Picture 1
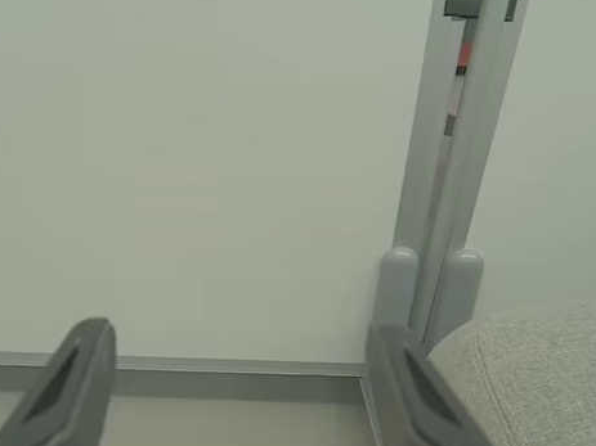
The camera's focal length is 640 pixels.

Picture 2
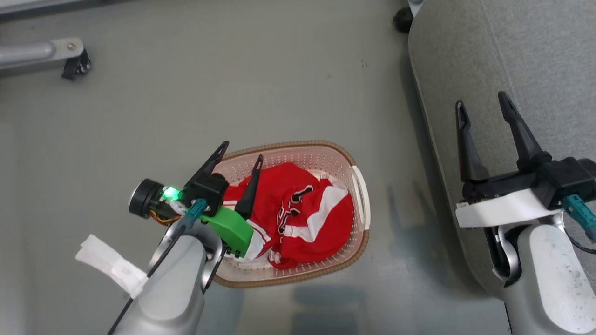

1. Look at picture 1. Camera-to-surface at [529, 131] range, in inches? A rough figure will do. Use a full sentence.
The surface at [529, 131] is at a depth of 24 inches.
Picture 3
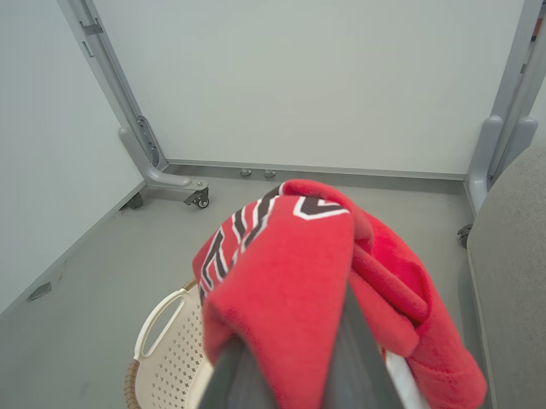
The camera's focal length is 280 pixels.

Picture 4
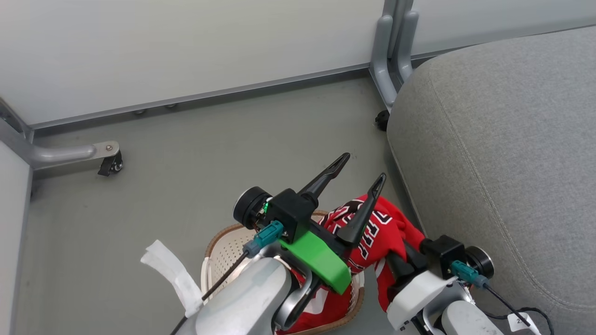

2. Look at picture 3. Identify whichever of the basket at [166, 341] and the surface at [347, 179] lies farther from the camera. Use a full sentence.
Between the basket at [166, 341] and the surface at [347, 179], the more distant from the lens is the surface at [347, 179].
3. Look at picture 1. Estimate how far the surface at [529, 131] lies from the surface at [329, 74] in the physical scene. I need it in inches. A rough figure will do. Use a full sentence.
The surface at [329, 74] and the surface at [529, 131] sit about 7 inches from each other.
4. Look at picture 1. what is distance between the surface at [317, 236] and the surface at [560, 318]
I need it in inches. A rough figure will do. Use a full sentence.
The Euclidean distance from the surface at [317, 236] to the surface at [560, 318] measures 12 inches.
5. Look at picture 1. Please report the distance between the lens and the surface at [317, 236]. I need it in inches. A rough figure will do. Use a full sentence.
The depth of the surface at [317, 236] is 26 inches.
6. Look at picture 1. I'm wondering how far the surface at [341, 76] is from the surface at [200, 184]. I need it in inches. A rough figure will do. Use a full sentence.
A straight line from the surface at [200, 184] to the surface at [341, 76] would be 6 inches long.
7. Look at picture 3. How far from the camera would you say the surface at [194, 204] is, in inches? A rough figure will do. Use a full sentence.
The distance from the camera to the surface at [194, 204] is 34 inches.
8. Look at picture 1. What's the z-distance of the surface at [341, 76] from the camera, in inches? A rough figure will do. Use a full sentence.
From the lens, the surface at [341, 76] is about 23 inches away.
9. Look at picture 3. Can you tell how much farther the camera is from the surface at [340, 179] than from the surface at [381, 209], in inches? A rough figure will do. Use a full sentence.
With the surface at [381, 209] set to zero depth, the surface at [340, 179] sits at 5 inches.
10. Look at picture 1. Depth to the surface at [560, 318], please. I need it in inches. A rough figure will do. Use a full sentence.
The depth at the surface at [560, 318] is 15 inches.
